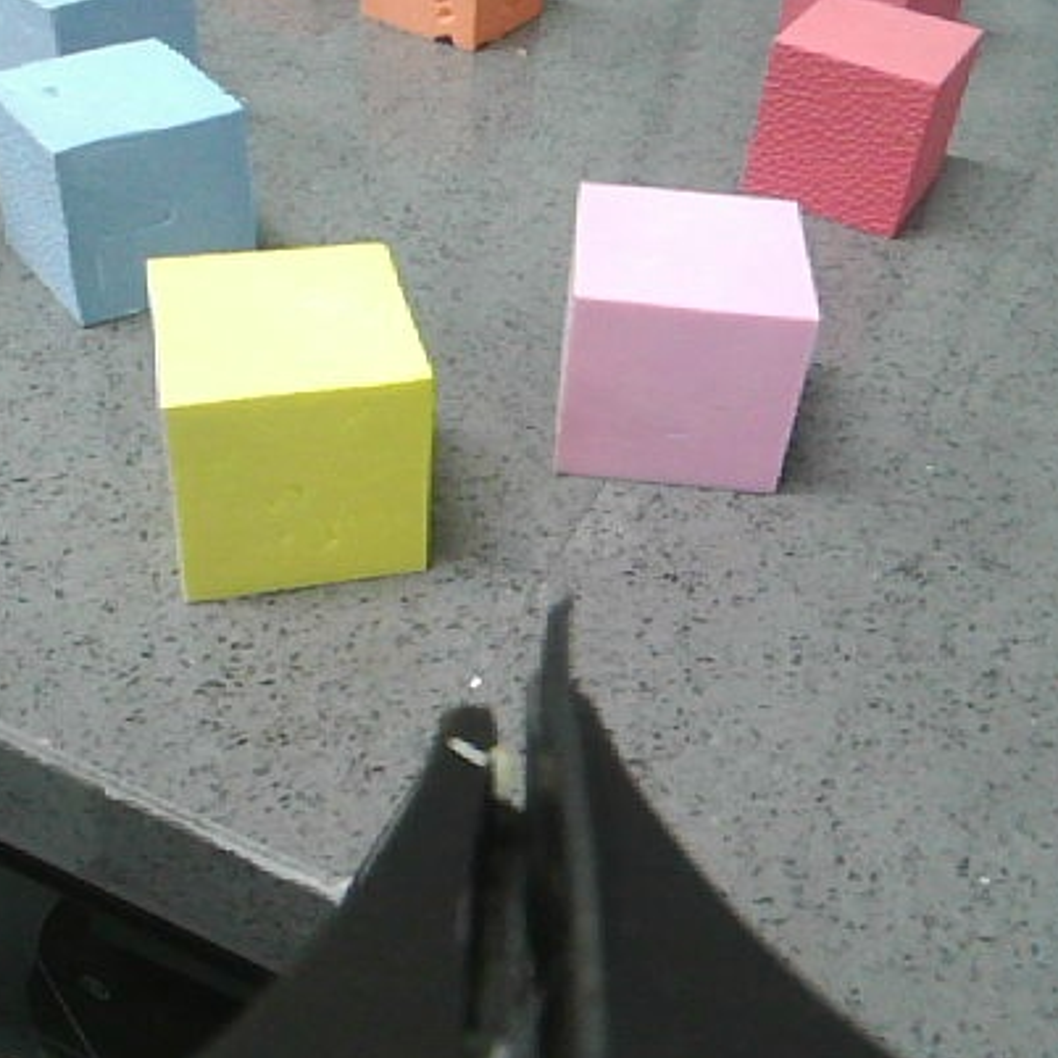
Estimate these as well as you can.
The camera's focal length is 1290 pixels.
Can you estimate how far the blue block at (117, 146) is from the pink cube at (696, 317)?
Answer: About 17.4 cm apart.
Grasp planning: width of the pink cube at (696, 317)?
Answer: About 6.2 cm.
